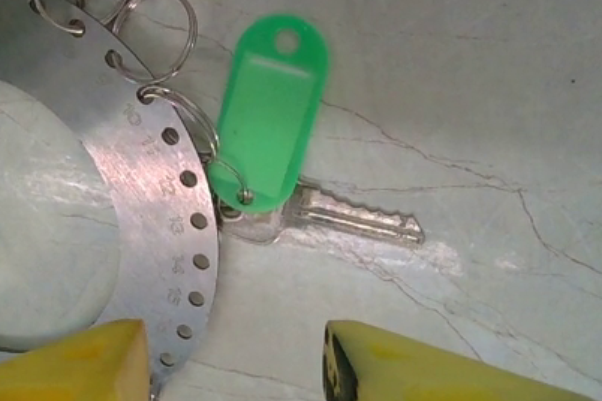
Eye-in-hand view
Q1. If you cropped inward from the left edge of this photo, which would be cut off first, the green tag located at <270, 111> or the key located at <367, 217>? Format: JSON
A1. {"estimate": "the green tag"}

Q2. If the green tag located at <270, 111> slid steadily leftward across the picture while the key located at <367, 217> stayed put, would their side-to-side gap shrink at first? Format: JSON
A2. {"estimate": "no"}

